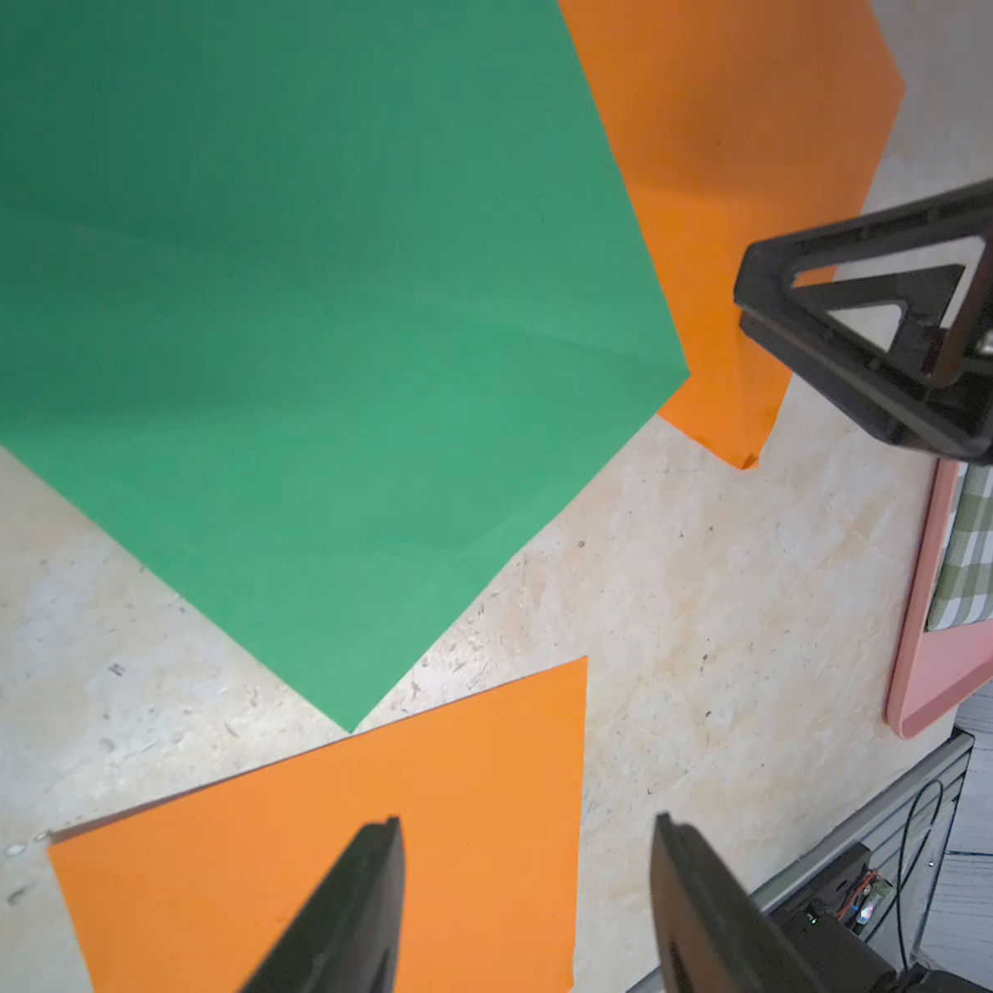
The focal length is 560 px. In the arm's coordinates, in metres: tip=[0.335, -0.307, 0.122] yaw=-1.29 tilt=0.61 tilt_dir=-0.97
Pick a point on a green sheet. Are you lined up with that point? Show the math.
Green sheet: pixel (253, 253)
Spot straight below the gripper: (329, 607)
Gap right in the picture ≈ -0.011 m
Gap up in the picture ≈ 0.097 m
Picture right, in the arm's axes = (cos(yaw), sin(yaw)) = (cos(-1.29), sin(-1.29)) = (0.277, -0.961)
Picture up, in the arm's axes = (-sin(yaw), cos(yaw)) = (0.961, 0.277)
Move = gap right × picture right + gap up × picture up = -0.011 × (0.277, -0.961) + 0.097 × (0.961, 0.277) = (0.090, 0.037) m
Target = tip + move = (0.335, -0.307) + (0.090, 0.037) = (0.425, -0.270) m
Distance to move = √(0.090² + 0.037²) = 0.097 m
Lined up (within 0.02 m)? 0.097 ≥ 0.02, so no
